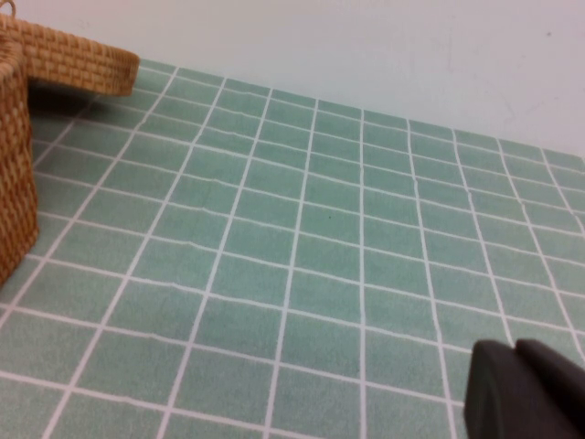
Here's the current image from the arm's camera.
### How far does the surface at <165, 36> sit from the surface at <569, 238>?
432 mm

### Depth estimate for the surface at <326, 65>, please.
576 mm

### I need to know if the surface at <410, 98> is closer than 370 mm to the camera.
no

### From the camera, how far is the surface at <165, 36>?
562 mm

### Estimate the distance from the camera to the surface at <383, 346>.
355 mm

